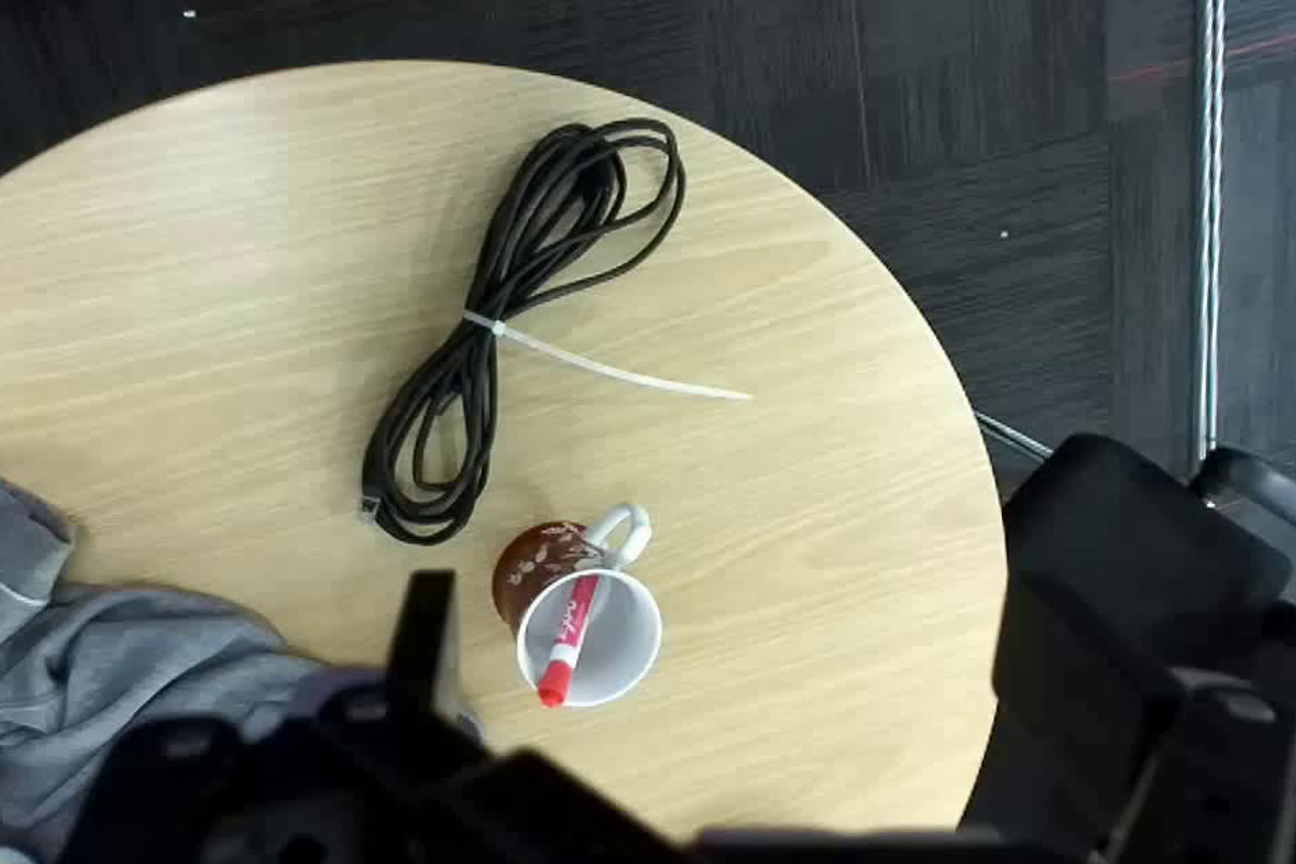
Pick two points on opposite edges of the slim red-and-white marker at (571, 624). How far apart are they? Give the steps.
Physical span ≈ 8.5 cm
Edges: (547, 705), (587, 575)
Span in pixels = √((587 - 547)² + (705 - 575)²) = 136 px
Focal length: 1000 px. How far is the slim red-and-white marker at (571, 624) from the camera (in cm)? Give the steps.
Distance from the camera = focal length · physical span / span in pixels = 1000 · 8.5 / 136 = 62.5 cm
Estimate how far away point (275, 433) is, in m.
0.63
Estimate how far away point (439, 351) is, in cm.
60.0
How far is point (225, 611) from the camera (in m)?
0.64
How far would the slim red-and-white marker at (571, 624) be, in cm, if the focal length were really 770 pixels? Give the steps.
Distance from the camera = focal length · physical span / span in pixels = 770 · 8.5 / 136 = 48.1 cm
